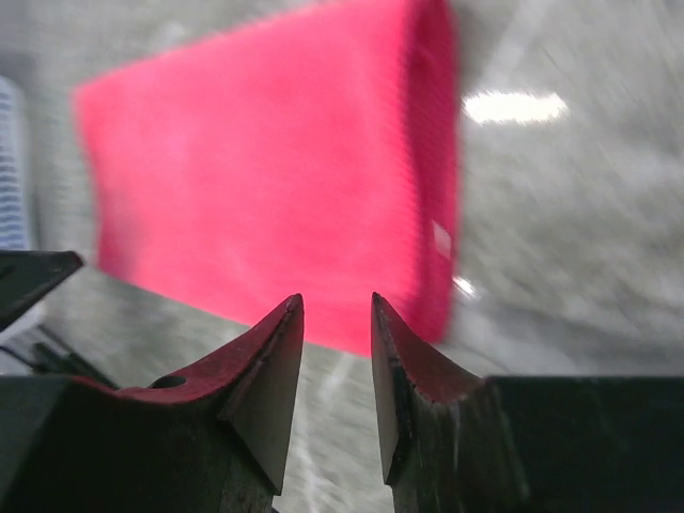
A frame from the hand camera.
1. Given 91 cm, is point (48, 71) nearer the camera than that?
Yes
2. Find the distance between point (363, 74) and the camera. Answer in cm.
17.2
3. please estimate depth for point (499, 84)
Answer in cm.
15.9
